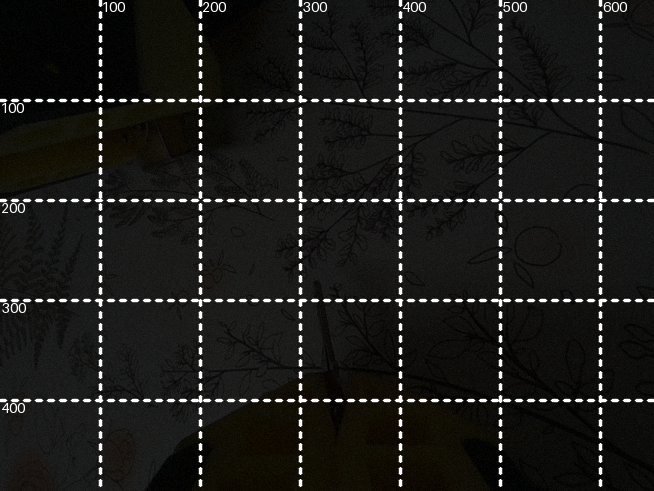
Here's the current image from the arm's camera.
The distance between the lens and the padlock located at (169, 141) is 0.125 metres.
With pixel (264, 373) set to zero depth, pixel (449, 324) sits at -0.022 metres.
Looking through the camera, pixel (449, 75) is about 0.104 metres away.
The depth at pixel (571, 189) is 0.083 metres.
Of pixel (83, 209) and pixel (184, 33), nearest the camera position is pixel (184, 33).
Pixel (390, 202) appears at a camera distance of 0.104 metres.
